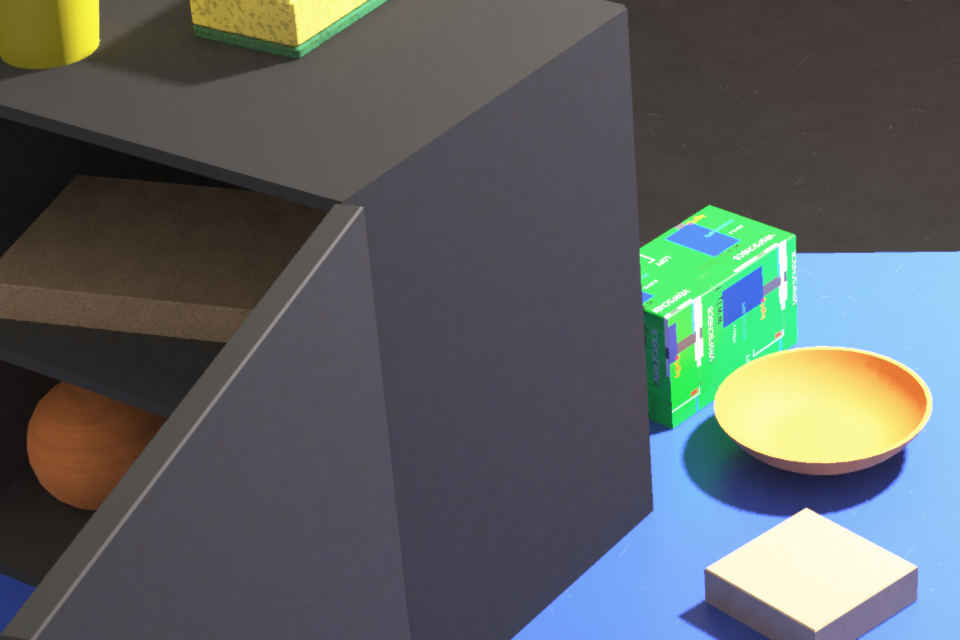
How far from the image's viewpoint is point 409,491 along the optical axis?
53.95 inches

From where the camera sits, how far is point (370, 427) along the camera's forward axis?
1.301 m

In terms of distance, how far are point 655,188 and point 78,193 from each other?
183.3cm

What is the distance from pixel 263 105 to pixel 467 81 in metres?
0.098

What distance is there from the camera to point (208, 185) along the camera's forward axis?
63.60 inches

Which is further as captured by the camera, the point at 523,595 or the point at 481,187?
the point at 523,595

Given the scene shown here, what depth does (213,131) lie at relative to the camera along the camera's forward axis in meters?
1.339

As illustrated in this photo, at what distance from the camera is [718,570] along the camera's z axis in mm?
1486

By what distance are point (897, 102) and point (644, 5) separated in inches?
17.66

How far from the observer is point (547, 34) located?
1.404 metres

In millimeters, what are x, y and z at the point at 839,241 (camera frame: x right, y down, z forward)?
(406, -89, 3210)

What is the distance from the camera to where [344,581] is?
1.290 metres

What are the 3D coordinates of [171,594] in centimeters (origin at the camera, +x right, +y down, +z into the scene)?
(-12.0, 10.7, 111.0)

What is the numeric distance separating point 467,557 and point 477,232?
17.4cm

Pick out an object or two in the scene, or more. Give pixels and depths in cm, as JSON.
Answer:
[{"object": "bowl", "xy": [823, 409], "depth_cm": 164.5}]

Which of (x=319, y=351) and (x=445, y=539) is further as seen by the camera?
(x=445, y=539)

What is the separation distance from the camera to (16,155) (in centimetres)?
157.1

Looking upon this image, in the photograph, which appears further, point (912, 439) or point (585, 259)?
point (912, 439)
